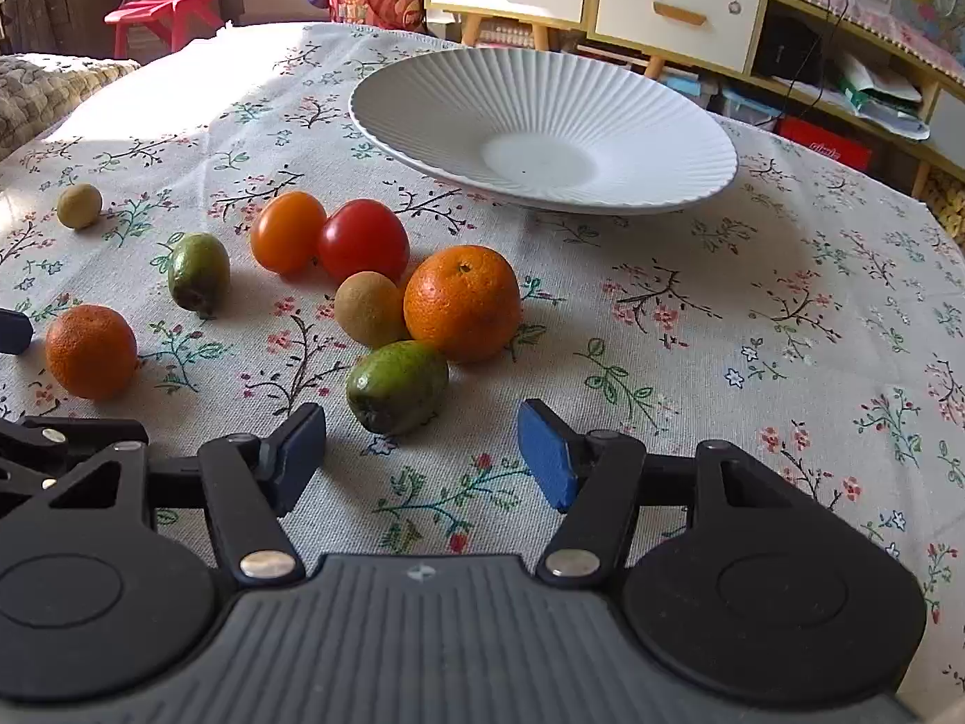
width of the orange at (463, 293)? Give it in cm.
approx. 4.0 centimetres
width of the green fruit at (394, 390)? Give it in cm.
approx. 3.4 centimetres
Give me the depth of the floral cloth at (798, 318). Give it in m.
approx. 0.208 metres
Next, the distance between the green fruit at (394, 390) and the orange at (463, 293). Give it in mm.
approx. 40 millimetres
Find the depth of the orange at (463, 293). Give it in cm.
approx. 16.9 centimetres
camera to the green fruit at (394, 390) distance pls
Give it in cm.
approx. 15.4 centimetres
